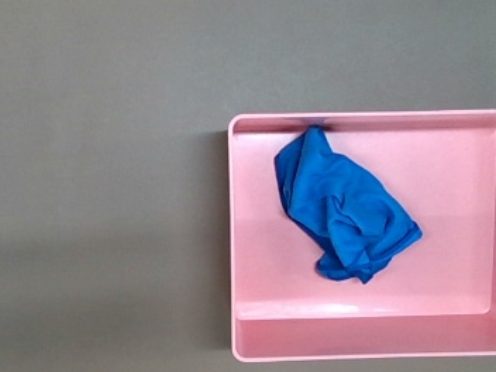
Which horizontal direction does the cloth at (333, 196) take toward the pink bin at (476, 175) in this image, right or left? Right
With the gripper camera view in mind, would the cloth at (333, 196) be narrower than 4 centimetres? No
